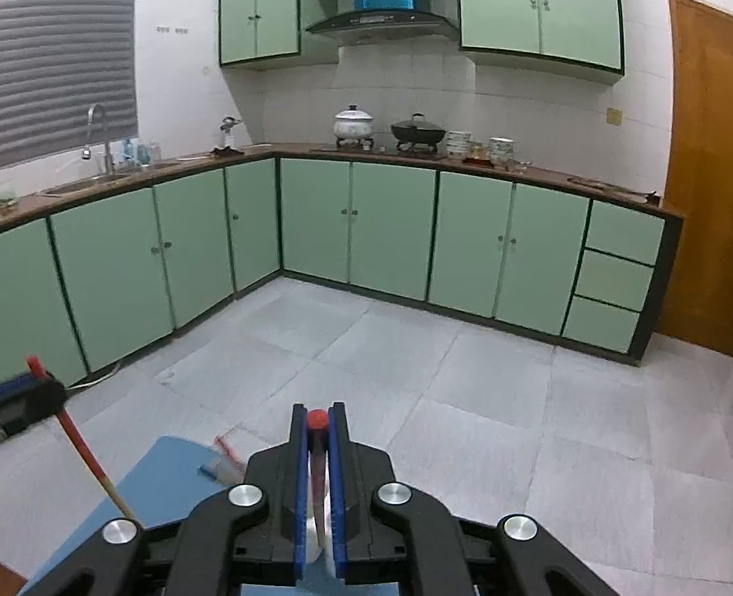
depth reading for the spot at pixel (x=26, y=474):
0.9 meters
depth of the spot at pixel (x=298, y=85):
2.5 meters
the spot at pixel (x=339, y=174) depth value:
2.1 meters
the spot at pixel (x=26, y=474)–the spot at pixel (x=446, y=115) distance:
2.7 meters
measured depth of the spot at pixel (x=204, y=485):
0.5 meters
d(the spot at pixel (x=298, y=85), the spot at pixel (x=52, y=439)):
2.6 meters
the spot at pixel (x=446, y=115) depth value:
2.2 meters
